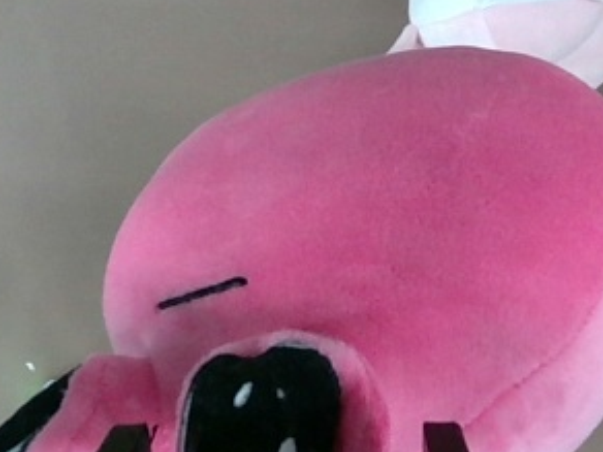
Query: Please tell me the depth of the spot at pixel (283, 343) as seen from the camera.
Options: 17.0 centimetres | 29.8 centimetres
Result: 17.0 centimetres
Query: Could you tell me how far apart the spot at pixel (174, 304) and the spot at pixel (213, 426) really are?
Options: 4.7 centimetres | 2.7 centimetres
Result: 4.7 centimetres
Query: Determine whether the spot at pixel (15, 153) or the spot at pixel (193, 391) is closer to the camera.
Options: the spot at pixel (193, 391) | the spot at pixel (15, 153)
Result: the spot at pixel (193, 391)
Query: how far away is the spot at pixel (98, 331) from the spot at pixel (283, 343)
Options: 17.8 centimetres | 38.7 centimetres | 84.4 centimetres
Result: 84.4 centimetres
Query: which one is more distant the spot at pixel (174, 304) or the spot at pixel (98, 331)
Options: the spot at pixel (174, 304) | the spot at pixel (98, 331)
Result: the spot at pixel (98, 331)
